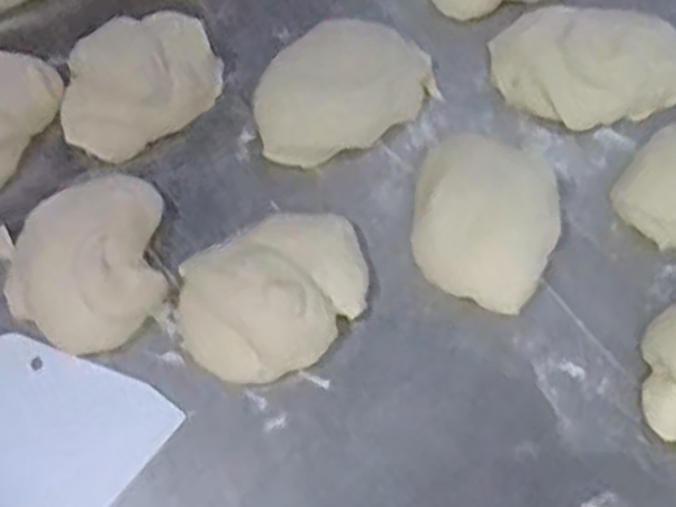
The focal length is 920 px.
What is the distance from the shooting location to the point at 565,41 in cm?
62.1

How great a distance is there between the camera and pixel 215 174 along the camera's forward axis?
2.073 ft

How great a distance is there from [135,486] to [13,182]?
23.2cm

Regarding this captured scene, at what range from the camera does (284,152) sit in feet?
2.040

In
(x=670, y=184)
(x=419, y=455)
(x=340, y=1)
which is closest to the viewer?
(x=419, y=455)

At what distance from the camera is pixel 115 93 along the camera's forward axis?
614 millimetres

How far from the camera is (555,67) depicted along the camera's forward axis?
0.623 meters

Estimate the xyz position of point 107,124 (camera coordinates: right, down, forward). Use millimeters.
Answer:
(-155, -87, 614)

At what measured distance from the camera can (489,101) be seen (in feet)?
2.172

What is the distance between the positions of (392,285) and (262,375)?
100 millimetres

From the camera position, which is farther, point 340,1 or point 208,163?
point 340,1

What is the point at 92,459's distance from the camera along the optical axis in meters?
0.541

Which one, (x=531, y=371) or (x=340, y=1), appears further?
(x=340, y=1)

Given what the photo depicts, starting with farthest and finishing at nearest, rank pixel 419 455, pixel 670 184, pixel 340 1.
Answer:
pixel 340 1, pixel 670 184, pixel 419 455

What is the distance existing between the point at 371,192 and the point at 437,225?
61mm

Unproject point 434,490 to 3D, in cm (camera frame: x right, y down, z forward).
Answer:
(5.6, 13.9, 53.8)

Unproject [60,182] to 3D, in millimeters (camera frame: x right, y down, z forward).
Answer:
(-188, -48, 615)

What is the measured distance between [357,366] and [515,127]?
0.213m

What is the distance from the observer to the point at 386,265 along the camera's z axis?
585mm

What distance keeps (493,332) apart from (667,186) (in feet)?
0.511

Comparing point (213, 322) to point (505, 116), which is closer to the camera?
point (213, 322)

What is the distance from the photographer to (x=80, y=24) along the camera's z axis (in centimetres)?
69.5

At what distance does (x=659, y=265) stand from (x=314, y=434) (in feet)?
0.824
